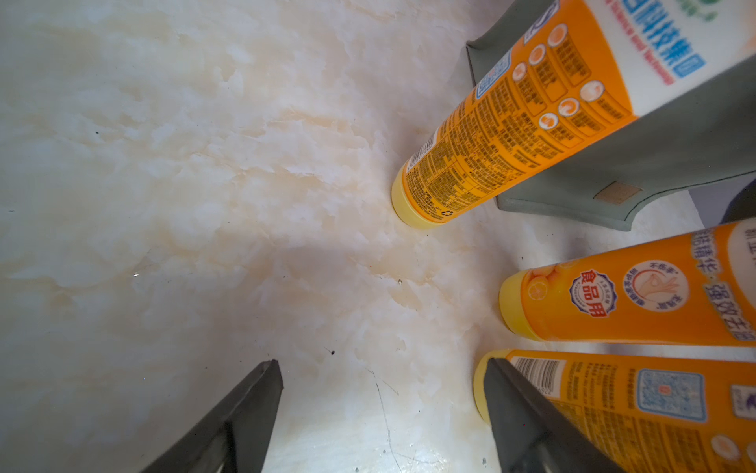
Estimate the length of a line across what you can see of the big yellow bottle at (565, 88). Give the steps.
Physical size ≈ 5.1 cm
Opposite edges: (531, 26), (595, 141)
Size in pixels = √((595 - 531)² + (141 - 26)²) = 132 px
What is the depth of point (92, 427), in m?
0.11
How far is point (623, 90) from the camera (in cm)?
8.9
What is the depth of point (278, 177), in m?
0.17
